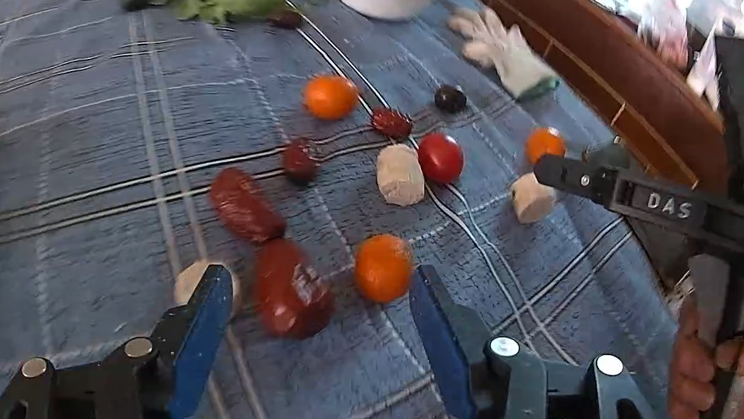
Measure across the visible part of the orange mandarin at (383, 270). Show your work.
True span ≈ 3.2 cm
Endpoints: (383, 233), (383, 304)
Apparent span = 304 - 233 = 71 px
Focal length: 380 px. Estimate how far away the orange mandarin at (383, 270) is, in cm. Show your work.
Distance from the camera = focal length × true span / apparent span = 380 × 3.2 / 71 = 17.1 cm
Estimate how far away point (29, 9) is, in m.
0.307
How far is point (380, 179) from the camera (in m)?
0.211
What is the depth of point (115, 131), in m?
0.213
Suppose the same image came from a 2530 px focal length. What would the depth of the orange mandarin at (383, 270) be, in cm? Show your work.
Distance from the camera = focal length × true span / apparent span = 2530 × 3.2 / 71 = 114.0 cm
